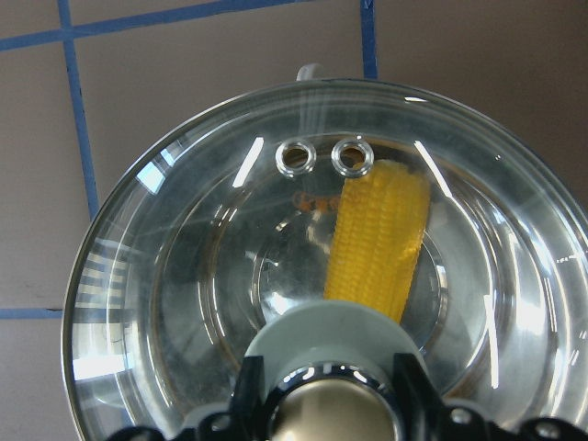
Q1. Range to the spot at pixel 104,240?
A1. 202 mm

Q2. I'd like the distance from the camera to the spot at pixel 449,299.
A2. 267 mm

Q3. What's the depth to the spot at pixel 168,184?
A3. 209 mm

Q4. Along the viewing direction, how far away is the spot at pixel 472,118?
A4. 194 mm

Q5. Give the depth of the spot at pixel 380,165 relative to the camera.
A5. 229 mm

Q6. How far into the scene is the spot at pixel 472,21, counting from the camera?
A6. 294 mm

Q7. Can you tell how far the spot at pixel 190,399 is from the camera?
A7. 241 mm

